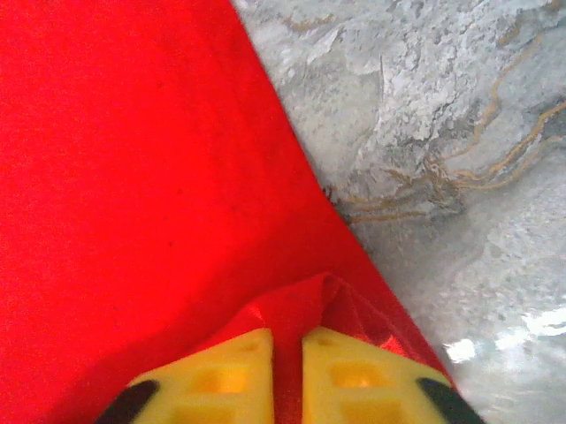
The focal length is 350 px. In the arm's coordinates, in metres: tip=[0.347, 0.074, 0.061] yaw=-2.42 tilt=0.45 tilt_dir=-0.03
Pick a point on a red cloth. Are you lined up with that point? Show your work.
Red cloth: pixel (164, 202)
Going straight down, the gripper lands at: (288, 343)
Offset right in the image ≈ -0.070 m
Offset up in the image ≈ 0.032 m
Image right, in the arm's axes = (cos(yaw), sin(yaw)) = (cos(-2.42), sin(-2.42)) = (-0.751, -0.661)
Image up, in the arm's axes = (-sin(yaw), cos(yaw)) = (0.661, -0.751)
Move = offset right × image right + offset up × image up = -0.070 × (-0.751, -0.661) + 0.032 × (0.661, -0.751) = (0.074, 0.022) m
Target = tip + move = (0.347, 0.074) + (0.074, 0.022) = (0.421, 0.096) m
Distance to move = √(0.074² + 0.022²) = 0.077 m
Lined up (within 0.02 m)? 0.077 ≥ 0.02, so no
